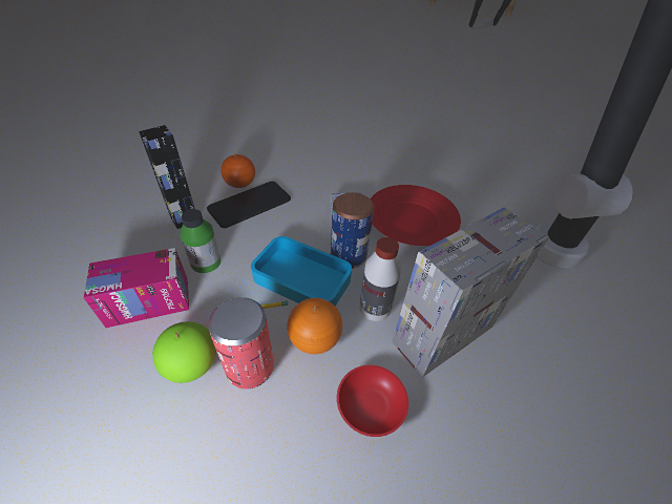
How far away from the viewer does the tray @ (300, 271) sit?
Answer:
0.642 meters.
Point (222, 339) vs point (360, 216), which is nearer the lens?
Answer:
Point (222, 339).
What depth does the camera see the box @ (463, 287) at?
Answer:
0.382 meters.
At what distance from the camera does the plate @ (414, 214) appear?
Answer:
0.757 meters.
